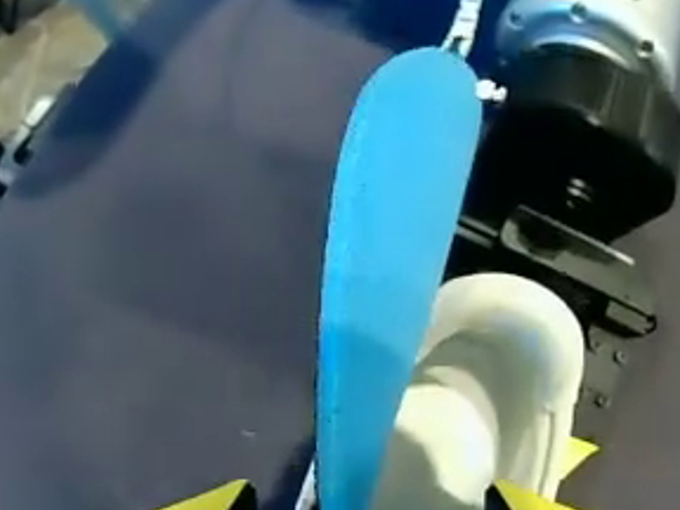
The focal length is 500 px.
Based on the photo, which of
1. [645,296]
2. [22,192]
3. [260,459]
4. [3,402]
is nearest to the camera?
[645,296]

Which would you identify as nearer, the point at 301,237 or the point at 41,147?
the point at 301,237

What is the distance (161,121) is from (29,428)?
204mm

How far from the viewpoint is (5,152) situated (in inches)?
33.92

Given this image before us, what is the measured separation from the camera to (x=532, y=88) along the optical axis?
0.453ft

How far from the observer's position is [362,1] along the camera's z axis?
325mm

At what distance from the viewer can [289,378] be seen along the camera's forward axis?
233mm

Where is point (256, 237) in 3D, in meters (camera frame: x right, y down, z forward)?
(-0.044, -0.010, 0.262)

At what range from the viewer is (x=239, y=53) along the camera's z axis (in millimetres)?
315

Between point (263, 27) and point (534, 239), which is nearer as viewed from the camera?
point (534, 239)

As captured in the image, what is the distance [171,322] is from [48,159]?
164 millimetres

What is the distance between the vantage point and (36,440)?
23.1 centimetres

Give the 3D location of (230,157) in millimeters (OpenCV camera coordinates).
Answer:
(-64, -58, 283)

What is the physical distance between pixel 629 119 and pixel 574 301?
0.09 metres

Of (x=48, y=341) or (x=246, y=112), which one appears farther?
(x=246, y=112)

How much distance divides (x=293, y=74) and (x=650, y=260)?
241mm

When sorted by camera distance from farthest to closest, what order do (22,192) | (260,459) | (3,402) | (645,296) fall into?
(22,192) > (3,402) > (260,459) > (645,296)

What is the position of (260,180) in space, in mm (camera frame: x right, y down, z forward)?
(-44, -42, 275)

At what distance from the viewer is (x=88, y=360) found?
0.24 metres

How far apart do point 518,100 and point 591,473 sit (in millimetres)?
178

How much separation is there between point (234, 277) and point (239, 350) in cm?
3.9

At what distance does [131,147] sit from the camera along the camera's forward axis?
0.966ft

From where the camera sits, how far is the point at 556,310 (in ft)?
0.38
